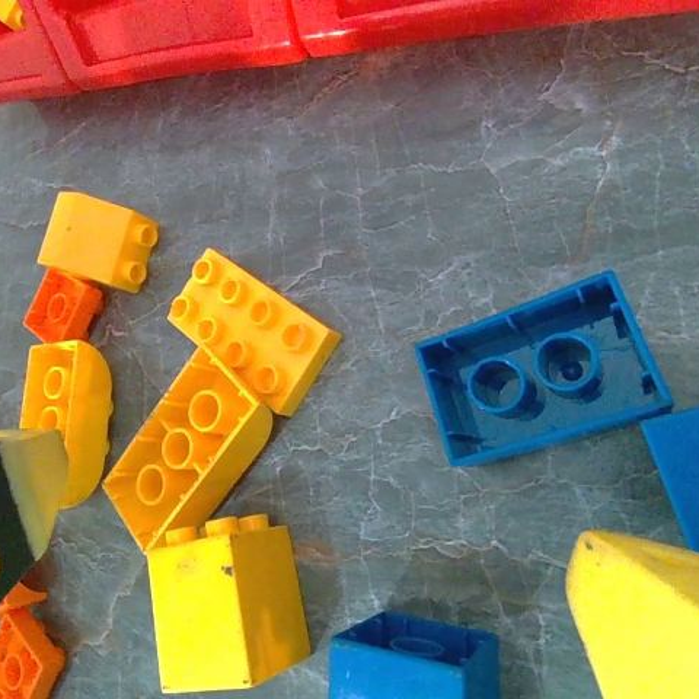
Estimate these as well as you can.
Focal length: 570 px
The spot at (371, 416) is 0 millimeters above the tabletop.
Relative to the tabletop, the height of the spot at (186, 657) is 31 millimeters.
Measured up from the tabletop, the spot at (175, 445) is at 19 millimeters.
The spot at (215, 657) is 31 millimeters above the tabletop.
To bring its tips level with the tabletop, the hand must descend 78 millimeters.
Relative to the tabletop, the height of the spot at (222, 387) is 17 millimeters.
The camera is 161 millimeters above the tabletop.
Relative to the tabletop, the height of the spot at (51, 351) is 21 millimeters.
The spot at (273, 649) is 20 millimeters above the tabletop.
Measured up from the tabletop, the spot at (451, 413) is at 18 millimeters.
